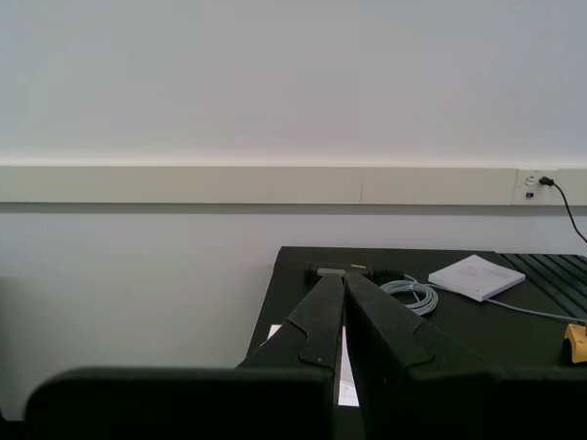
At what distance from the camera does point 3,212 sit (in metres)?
1.232

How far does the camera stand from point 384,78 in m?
1.072

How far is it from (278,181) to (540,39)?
2.756 ft

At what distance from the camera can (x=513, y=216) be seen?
47.08 inches

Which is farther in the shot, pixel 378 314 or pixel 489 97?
pixel 489 97

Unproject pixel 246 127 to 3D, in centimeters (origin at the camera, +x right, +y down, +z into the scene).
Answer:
(-13.7, -27.4, 112.8)

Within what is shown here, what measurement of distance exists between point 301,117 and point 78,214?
0.775m

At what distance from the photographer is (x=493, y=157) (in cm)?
113.4

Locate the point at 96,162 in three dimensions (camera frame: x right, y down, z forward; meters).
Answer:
(-0.605, -0.177, 1.179)

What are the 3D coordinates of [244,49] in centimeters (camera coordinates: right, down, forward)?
(-13.5, -47.5, 106.3)

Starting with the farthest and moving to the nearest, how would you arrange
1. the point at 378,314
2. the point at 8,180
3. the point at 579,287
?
the point at 8,180
the point at 579,287
the point at 378,314

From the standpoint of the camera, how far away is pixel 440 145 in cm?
112.8

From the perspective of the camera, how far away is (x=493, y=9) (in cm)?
100.6

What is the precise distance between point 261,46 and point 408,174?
570 mm

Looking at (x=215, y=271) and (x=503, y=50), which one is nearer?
(x=503, y=50)

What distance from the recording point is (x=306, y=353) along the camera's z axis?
0.198ft

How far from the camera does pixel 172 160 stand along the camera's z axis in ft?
3.826

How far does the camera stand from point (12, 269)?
4.236 feet

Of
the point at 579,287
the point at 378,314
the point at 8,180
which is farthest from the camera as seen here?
the point at 8,180

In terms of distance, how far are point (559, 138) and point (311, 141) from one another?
2.451ft

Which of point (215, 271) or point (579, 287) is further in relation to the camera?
point (215, 271)

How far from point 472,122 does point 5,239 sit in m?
1.523

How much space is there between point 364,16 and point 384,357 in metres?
1.131
